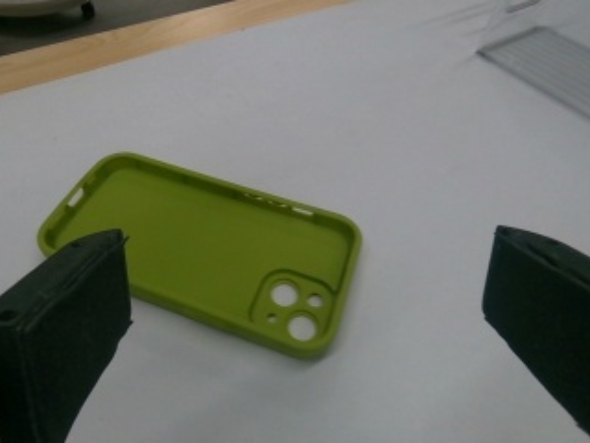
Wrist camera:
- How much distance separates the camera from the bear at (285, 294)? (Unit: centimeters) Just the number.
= Not visible.
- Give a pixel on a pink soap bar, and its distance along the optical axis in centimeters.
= No pink soap bar in view.
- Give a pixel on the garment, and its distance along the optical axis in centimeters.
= Can't see any garment.
- Give a pixel on the case, and its distance along the optical axis in centimeters.
= (214, 242), 20.6 cm
